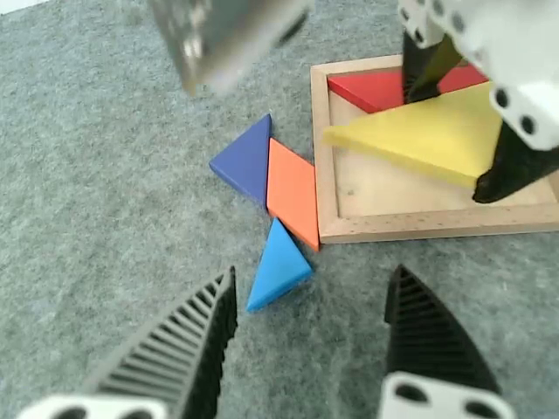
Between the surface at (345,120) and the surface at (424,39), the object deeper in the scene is the surface at (345,120).
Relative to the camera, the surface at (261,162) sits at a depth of 0.215 m.
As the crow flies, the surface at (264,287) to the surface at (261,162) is 0.072 m.
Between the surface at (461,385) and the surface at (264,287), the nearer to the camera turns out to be the surface at (461,385).
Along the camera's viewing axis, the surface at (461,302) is 0.169 m out.
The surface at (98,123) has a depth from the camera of 0.263 m.
